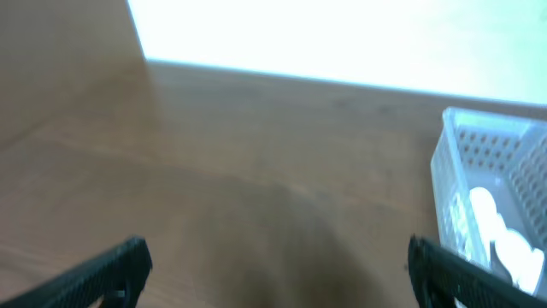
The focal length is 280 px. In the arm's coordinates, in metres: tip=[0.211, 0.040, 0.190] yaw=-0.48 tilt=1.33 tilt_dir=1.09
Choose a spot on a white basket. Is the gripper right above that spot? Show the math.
White basket: pixel (444, 162)
Where the gripper would land: below the picture
Error right in the picture ≈ 0.214 m
Error up in the picture ≈ 0.210 m
Picture right, in the arm's axes = (cos(yaw), sin(yaw)) = (cos(-0.48), sin(-0.48)) = (0.887, -0.462)
Picture up, in the arm's axes = (-sin(yaw), cos(yaw)) = (0.462, 0.887)
Move = error right · picture right + error up · picture up = 0.214 · (0.887, -0.462) + 0.210 · (0.462, 0.887) = (0.287, 0.087) m
Goal = tip + move = (0.211, 0.040) + (0.287, 0.087) = (0.498, 0.127) m
Distance to move = √(0.287² + 0.087²) = 0.300 m
Lined up (within 0.02 m)? 0.300 ≥ 0.02, so no
